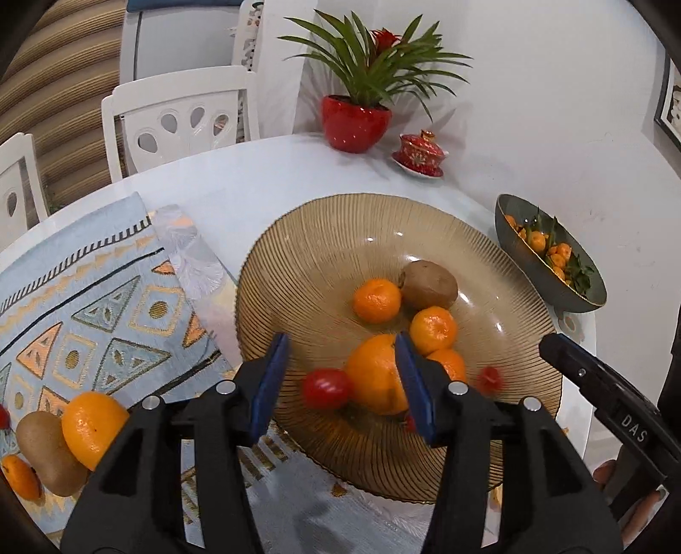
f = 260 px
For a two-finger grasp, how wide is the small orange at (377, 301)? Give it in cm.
4.2 centimetres

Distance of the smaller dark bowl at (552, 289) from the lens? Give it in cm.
26.7 centimetres

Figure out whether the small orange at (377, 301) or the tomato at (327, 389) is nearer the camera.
the tomato

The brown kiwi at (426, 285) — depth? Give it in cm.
22.5 centimetres

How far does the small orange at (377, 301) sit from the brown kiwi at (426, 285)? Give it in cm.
4.7 centimetres

